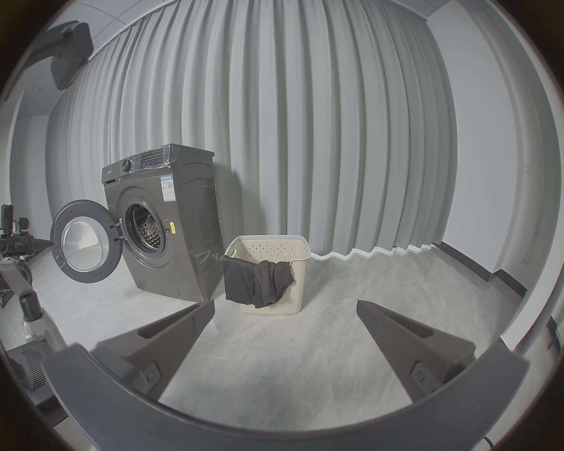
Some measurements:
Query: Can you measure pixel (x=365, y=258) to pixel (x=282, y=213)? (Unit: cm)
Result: 82.8 cm
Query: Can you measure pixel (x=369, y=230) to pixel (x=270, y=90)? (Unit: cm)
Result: 134.4 cm
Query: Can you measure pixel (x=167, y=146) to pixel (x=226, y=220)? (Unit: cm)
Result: 72.3 cm
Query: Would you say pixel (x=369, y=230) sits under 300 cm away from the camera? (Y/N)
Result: Y
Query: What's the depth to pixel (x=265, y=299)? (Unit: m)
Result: 0.589 m
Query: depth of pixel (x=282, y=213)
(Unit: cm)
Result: 115.2 cm
